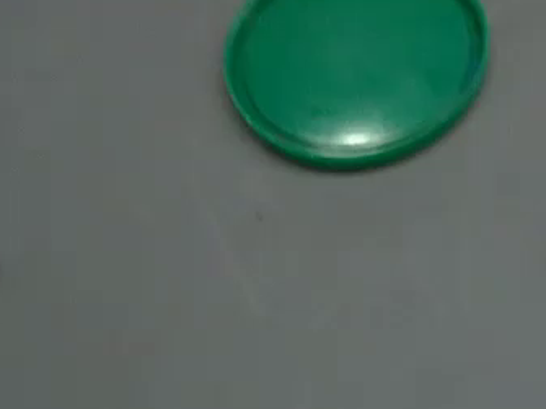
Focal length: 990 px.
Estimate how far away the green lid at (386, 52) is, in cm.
32.5
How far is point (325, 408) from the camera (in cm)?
28.4
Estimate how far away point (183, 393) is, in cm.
29.1
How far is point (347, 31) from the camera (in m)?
0.338
